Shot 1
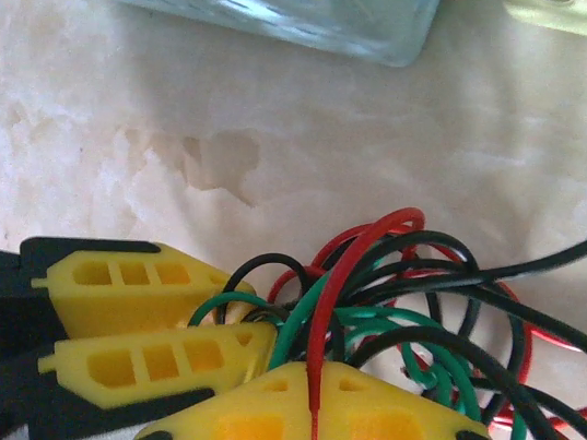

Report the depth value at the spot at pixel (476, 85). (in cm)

approx. 12.8 cm

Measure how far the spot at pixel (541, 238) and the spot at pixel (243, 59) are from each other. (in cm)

approx. 12.4 cm

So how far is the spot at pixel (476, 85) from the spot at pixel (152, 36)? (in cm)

approx. 14.2 cm

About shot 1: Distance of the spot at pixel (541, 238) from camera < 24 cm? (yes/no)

yes

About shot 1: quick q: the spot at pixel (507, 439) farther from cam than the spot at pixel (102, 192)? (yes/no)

no

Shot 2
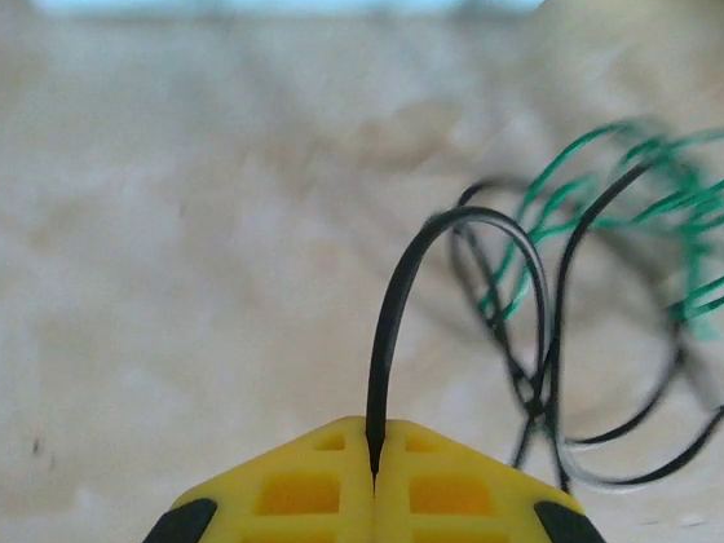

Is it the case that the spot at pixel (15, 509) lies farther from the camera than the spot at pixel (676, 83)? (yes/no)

no

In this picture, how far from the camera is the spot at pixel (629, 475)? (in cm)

approx. 17.5 cm

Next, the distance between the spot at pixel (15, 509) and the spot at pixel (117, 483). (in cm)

approx. 2.6 cm

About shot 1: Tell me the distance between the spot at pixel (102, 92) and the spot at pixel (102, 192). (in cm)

approx. 4.9 cm

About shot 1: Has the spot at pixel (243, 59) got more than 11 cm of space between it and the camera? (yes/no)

yes

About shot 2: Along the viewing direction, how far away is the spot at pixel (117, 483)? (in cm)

approx. 14.4 cm

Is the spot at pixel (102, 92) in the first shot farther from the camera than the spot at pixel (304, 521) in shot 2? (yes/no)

yes

